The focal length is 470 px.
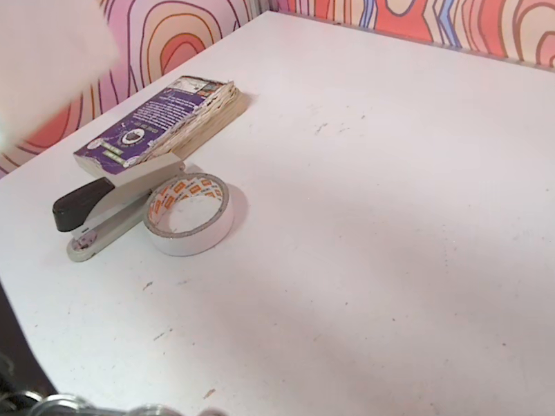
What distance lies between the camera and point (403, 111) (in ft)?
1.815

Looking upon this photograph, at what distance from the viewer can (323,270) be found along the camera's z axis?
408 mm

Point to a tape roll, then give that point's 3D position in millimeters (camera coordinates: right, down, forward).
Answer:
(194, 214), at (-88, 6, 467)

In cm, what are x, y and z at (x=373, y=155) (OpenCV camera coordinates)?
(9.6, -5.2, 50.6)

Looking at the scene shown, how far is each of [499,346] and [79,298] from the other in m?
0.347

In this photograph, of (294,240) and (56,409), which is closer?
(56,409)

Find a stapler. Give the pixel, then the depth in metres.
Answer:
(103,214), 0.455 metres

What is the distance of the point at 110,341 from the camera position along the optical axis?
0.385m

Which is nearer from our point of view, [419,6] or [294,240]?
[294,240]

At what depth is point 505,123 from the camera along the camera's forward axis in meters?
0.510

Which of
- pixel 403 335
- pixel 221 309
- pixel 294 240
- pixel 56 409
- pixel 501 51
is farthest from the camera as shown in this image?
pixel 501 51

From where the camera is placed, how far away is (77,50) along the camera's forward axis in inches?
2.28

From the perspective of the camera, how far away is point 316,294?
39.3 centimetres

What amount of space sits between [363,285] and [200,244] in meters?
0.151

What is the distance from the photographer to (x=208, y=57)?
28.80 inches

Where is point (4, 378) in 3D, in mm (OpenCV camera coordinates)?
(-67, 39, 106)

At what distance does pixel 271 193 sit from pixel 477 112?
23.6 cm

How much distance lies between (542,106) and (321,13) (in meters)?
0.397

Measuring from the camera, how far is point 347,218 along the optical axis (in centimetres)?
44.8
